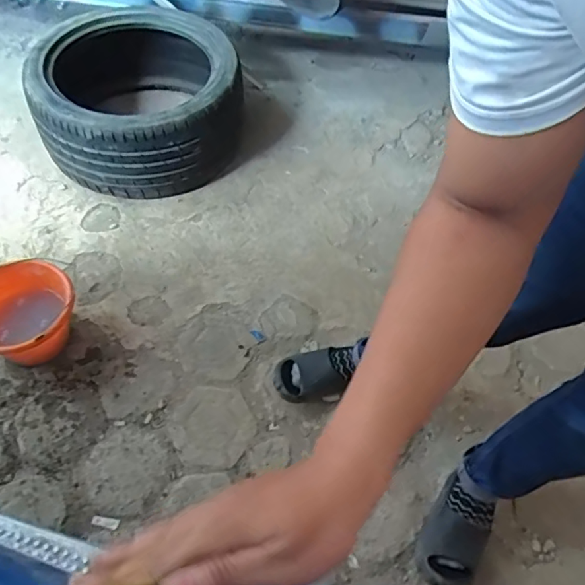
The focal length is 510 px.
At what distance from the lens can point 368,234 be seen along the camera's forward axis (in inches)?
59.44

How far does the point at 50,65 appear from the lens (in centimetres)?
140.2

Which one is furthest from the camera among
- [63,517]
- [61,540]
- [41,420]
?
[41,420]

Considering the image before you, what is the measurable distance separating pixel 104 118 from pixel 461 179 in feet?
3.97

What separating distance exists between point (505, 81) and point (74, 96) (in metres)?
1.50

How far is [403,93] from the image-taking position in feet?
5.85

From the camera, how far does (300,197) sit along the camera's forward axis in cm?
156.8

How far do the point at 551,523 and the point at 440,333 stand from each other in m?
0.98

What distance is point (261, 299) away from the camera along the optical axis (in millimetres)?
1338

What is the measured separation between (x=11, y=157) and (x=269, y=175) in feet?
2.61

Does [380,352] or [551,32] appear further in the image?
[380,352]

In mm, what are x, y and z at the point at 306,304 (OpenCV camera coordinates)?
(34, 33, 1337)

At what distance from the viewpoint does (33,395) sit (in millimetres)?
1127

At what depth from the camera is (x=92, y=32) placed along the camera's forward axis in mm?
1535

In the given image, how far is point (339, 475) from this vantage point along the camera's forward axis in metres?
0.31

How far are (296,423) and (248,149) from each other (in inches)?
35.70

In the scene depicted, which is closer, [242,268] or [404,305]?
[404,305]

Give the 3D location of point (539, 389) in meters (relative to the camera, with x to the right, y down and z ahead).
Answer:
(0.614, 0.244, 1.288)

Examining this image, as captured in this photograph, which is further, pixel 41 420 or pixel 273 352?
pixel 273 352

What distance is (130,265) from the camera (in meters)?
1.37

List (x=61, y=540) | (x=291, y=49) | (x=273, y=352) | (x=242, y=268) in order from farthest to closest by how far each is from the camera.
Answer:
(x=291, y=49), (x=242, y=268), (x=273, y=352), (x=61, y=540)

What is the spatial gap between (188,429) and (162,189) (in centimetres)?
71.7

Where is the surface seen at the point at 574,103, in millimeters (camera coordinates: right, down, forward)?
(161, -108, 303)
